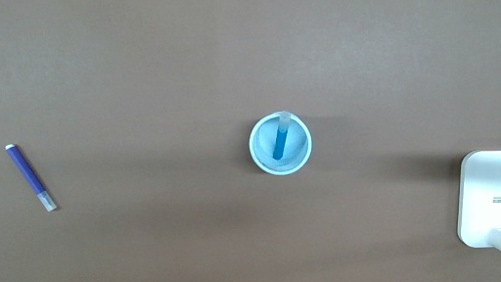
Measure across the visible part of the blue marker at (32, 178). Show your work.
Real span ≈ 13.0 cm
Edge pixels: (9, 145), (53, 208)
Span in pixels = √((53 - 9)² + (208 - 145)²) = 77 px
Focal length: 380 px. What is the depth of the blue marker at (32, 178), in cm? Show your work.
Depth = focal length × real span / span in pixels = 380 × 13.0 / 77 = 64.2 cm
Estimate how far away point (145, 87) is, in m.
0.632
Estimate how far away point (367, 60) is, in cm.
61.4
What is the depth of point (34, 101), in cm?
64.1
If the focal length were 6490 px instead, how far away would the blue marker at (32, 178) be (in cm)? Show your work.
Depth = focal length × real span / span in pixels = 6490 × 13.0 / 77 = 1095.7 cm
